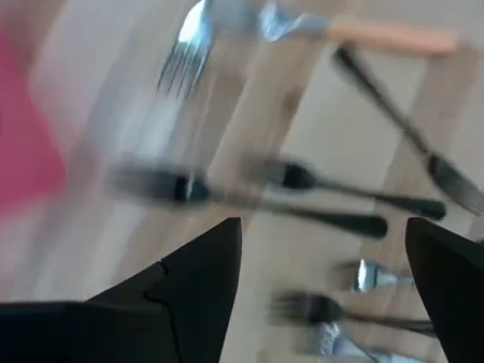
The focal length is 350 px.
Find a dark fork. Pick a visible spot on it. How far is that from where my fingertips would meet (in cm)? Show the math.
Where the fingertips would meet: pixel (325, 234), depth ≈ 11.0 cm
Dark fork: pixel (451, 180), depth ≈ 29.2 cm
Ahead = object depth − fingertip depth = 29.2 − 11.0 = 18.2 cm
Right of the fingertips ≈ 12.3 cm
Down from the fingertips ≈ -1.2 cm
Distance = √(ahead² + right² + down²) = √(18.2² + 12.3² + (-1.2)²) = 22.0 cm
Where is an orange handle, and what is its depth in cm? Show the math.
Pixel: (398, 37)
Opposite edges: (392, 50), (395, 22)
Size in pixels = √((395 − 392)² + (50 − 22)²) = 28 px
Real size ≈ 2.2 cm
Depth = focal length × real size ÷ size in pixels = 350 × 2.2 ÷ 28 = 27.5 cm
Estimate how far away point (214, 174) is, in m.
0.251
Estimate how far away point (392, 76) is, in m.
0.283
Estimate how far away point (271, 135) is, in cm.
26.0
